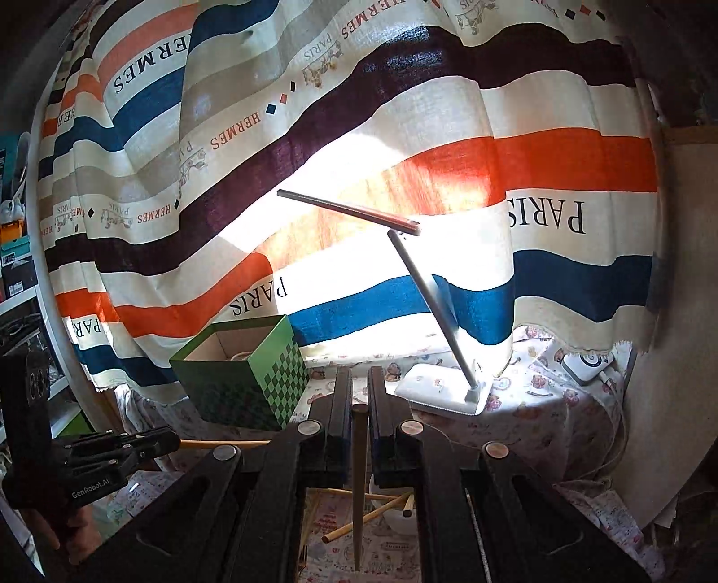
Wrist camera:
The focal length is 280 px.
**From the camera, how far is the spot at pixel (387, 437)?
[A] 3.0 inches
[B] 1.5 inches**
[A]

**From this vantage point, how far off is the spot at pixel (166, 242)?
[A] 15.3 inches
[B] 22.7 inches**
[A]

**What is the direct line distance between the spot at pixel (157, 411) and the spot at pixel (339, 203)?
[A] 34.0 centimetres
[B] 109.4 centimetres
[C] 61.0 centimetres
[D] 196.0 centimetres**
[C]

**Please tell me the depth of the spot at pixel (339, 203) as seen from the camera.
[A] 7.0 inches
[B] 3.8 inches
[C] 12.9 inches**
[C]

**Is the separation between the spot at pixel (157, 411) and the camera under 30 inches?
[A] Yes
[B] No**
[A]

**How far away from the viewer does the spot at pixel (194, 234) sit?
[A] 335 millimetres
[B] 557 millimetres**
[A]

